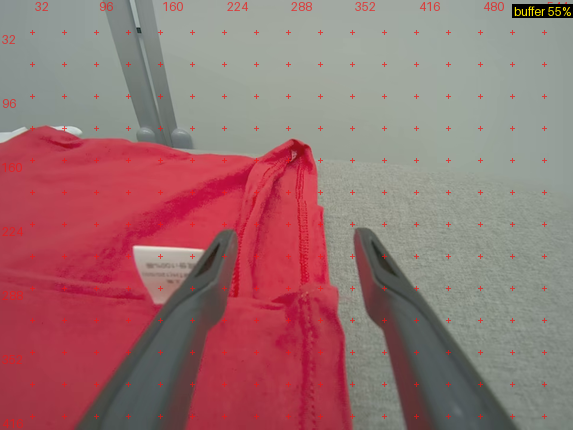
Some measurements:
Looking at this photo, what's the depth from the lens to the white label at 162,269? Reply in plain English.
The z-distance from the camera to the white label at 162,269 is 4.6 in.
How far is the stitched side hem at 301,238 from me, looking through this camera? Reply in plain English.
The range from the camera to the stitched side hem at 301,238 is 7.1 in.
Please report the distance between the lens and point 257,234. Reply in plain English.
Point 257,234 appears at a camera distance of 7.0 in.
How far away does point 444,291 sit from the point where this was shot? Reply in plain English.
The image puts point 444,291 at a depth of 6.5 in.
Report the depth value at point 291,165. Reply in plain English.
The camera depth at point 291,165 is 10.0 in.
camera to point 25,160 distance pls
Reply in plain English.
The distance between the lens and point 25,160 is 9.5 in.
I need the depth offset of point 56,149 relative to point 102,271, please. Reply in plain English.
With point 102,271 set to zero depth, point 56,149 sits at 4.1 in.
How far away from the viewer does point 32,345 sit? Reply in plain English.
Point 32,345 is at a depth of 4.8 in.
